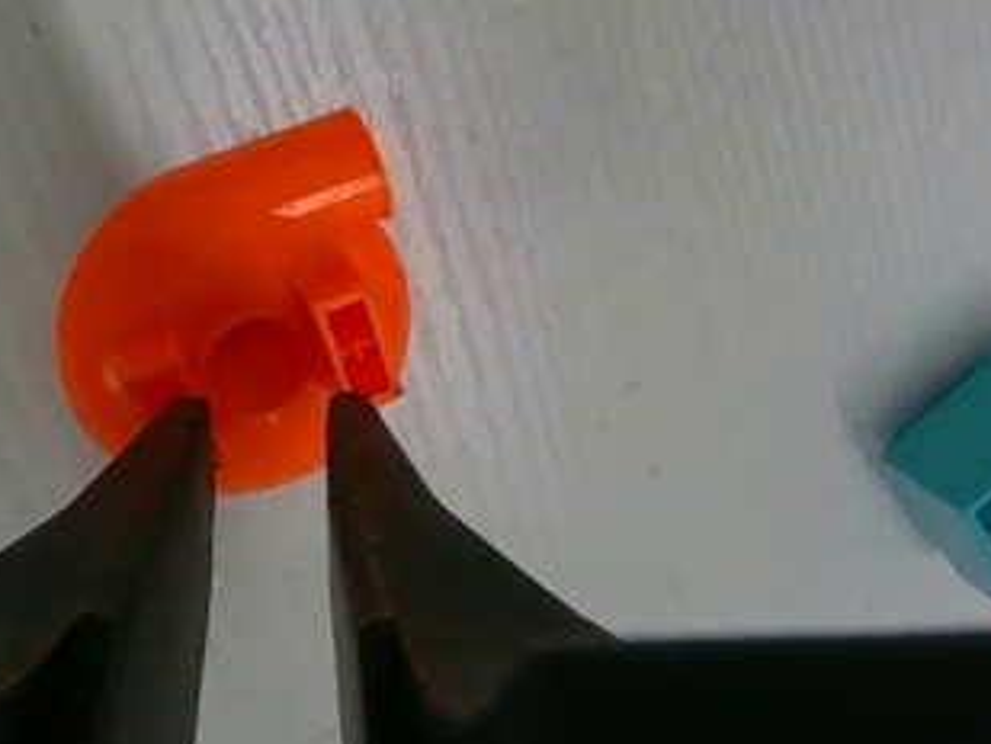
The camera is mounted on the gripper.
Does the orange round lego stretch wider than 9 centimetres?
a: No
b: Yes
a
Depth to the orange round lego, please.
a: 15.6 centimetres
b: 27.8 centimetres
a
